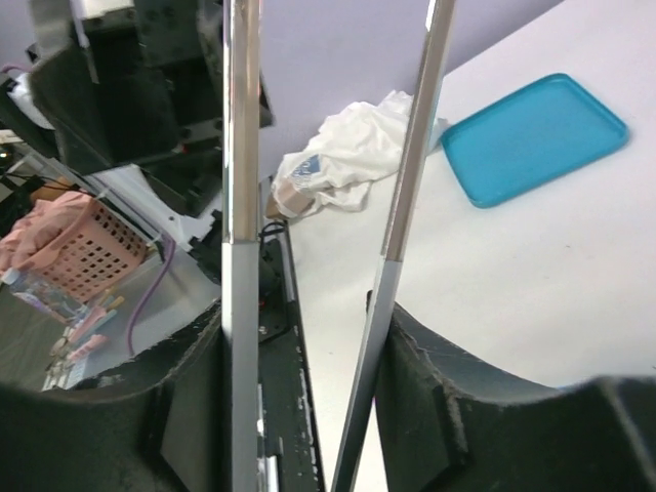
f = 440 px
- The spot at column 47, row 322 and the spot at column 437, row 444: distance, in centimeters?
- 375.0cm
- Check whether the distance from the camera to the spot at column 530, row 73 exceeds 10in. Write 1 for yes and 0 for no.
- 1
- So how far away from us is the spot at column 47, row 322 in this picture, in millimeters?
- 3147mm
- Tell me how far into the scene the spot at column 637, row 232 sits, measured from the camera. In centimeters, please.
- 43.3cm
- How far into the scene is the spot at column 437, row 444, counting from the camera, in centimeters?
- 7.0cm
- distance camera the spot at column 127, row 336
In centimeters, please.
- 80.2cm
